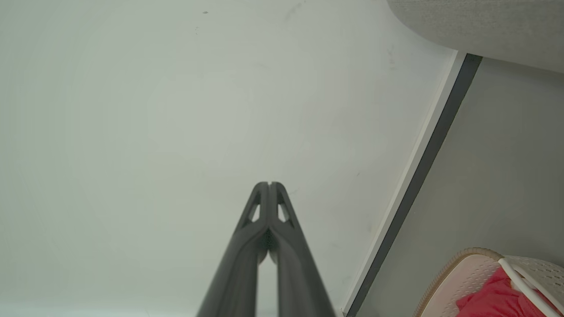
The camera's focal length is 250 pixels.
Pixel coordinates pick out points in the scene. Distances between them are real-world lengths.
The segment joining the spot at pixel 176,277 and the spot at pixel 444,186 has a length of 86.8 centimeters.
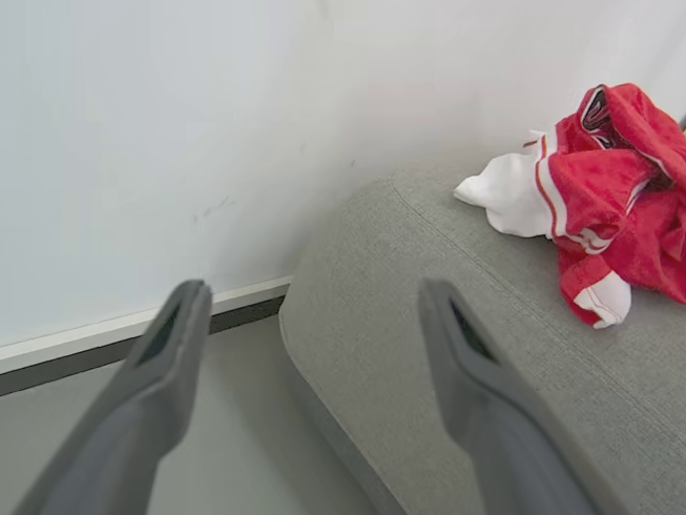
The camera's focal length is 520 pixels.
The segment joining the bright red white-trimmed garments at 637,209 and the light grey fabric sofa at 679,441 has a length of 16.4 centimeters.
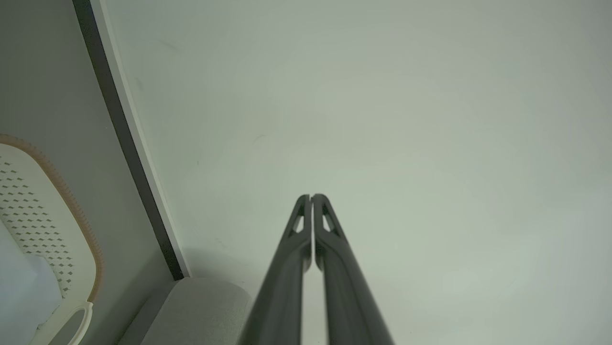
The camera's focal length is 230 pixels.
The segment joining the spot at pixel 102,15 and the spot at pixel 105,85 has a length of 14.9 centimeters.
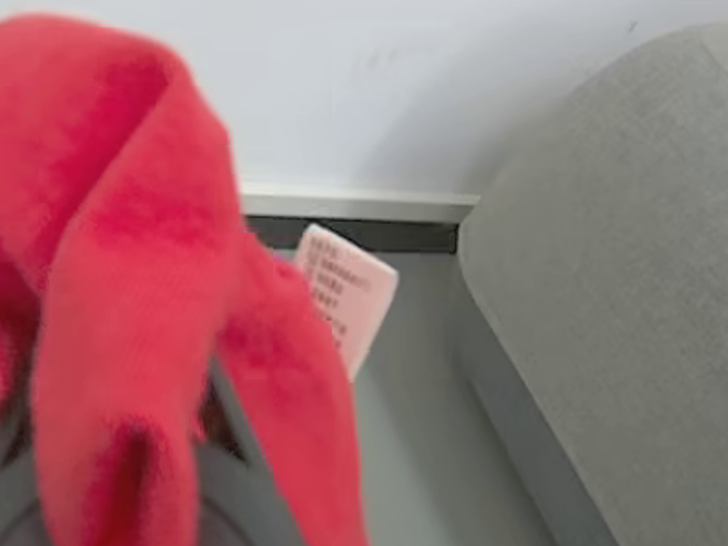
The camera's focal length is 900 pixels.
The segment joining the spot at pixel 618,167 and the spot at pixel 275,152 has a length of 25.9 centimeters.
